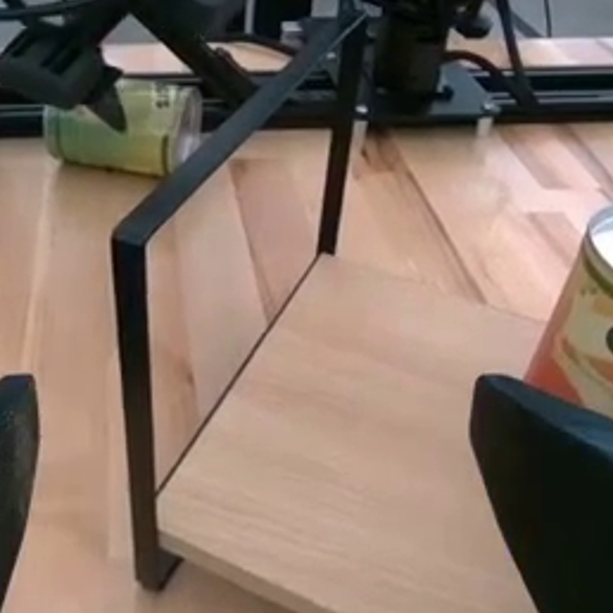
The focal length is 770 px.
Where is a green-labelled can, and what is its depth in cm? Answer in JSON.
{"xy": [155, 146], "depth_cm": 54.8}
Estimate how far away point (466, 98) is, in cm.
63.0
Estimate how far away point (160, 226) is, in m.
0.213
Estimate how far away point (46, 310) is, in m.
0.454
